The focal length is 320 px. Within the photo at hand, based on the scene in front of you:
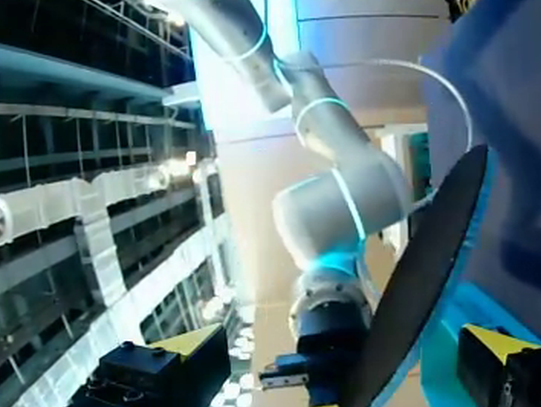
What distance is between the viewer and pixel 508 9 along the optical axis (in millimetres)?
366

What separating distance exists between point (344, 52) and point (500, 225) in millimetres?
1808

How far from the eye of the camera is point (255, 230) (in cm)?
260.7

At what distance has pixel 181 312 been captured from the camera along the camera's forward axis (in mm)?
6781

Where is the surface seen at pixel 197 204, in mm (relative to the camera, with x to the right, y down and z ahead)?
(-1767, 15, 7705)

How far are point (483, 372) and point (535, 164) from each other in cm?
47.9

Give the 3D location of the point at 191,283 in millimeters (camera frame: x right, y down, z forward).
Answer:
(-1898, 1836, 7293)

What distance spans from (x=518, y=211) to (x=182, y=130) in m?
7.70

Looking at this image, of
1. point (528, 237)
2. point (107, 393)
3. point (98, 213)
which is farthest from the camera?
point (98, 213)

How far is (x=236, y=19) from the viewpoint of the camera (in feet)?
1.29

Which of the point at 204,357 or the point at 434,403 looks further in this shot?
the point at 434,403

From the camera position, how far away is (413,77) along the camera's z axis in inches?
77.25

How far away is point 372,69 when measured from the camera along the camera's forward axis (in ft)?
6.58

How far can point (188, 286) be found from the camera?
23.516 ft

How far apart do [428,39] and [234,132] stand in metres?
1.55

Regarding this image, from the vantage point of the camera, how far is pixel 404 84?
1998 millimetres

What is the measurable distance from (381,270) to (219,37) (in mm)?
2459

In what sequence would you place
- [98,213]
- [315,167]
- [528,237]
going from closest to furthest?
[528,237] < [315,167] < [98,213]

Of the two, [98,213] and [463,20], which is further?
[98,213]

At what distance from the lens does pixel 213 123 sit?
1943 millimetres

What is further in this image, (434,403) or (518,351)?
(434,403)

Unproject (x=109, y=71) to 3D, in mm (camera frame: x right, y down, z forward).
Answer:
(-3266, -2487, 5370)

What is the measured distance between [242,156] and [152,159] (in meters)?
5.01
